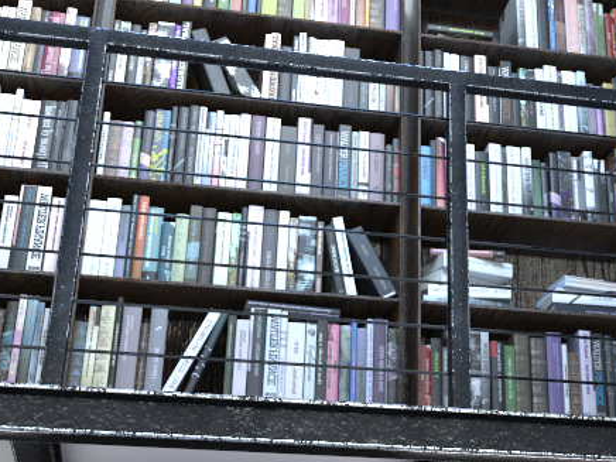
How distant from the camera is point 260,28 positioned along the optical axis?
148 inches

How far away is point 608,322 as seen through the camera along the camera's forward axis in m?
3.53

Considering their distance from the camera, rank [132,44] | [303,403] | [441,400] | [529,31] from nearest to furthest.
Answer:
[303,403]
[132,44]
[441,400]
[529,31]

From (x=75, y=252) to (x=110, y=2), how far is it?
1536mm

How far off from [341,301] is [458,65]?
0.86 m

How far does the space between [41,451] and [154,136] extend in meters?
1.11

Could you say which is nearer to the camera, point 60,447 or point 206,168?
point 60,447

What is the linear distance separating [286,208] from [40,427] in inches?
49.1

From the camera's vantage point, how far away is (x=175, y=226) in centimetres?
344

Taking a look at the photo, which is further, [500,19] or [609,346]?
[500,19]

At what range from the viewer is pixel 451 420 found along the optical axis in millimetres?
2641

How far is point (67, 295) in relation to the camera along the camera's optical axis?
8.61 ft

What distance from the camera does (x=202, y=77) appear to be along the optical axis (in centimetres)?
370

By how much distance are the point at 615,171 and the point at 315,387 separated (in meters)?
1.14

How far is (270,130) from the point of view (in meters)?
3.60

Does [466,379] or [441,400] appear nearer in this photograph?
[466,379]

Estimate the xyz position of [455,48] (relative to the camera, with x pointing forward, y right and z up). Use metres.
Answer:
(3.82, 0.45, 0.56)

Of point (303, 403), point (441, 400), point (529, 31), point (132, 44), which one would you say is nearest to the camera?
point (303, 403)

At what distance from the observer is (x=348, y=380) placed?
3336mm

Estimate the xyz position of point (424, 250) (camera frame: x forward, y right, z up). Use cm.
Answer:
(379, 35, -6)

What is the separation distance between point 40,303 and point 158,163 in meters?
0.50

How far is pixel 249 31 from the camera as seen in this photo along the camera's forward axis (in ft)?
12.4

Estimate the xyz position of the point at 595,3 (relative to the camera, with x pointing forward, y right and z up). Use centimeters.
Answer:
(394, 93, 73)
